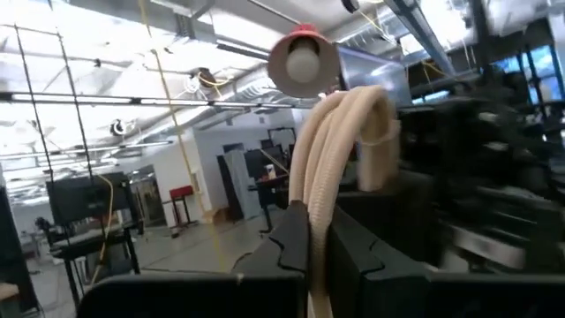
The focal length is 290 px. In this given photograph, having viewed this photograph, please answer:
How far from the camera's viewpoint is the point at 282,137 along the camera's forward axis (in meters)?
5.759

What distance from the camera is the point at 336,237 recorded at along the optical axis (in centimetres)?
7.7

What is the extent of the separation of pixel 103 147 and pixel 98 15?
2439 millimetres

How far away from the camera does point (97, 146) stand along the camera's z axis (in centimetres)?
476.0

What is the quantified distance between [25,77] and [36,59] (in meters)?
0.283

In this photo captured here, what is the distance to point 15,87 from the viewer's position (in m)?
3.408

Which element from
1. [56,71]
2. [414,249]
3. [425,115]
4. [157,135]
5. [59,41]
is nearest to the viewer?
[414,249]

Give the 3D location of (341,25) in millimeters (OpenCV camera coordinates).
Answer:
(875, -2123, 4417)

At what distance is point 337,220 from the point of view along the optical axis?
0.087 meters

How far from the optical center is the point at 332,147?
90 millimetres

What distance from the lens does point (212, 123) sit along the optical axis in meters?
5.607

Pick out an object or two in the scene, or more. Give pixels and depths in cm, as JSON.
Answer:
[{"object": "coil", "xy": [340, 140], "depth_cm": 9.0}]

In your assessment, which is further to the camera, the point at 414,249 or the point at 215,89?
the point at 215,89

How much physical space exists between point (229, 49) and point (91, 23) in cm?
169.8

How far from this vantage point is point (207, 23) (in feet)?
12.377

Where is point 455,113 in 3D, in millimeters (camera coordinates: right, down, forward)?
(110, -31, 183)

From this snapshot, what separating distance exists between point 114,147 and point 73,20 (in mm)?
2295

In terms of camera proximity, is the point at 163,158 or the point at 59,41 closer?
the point at 59,41
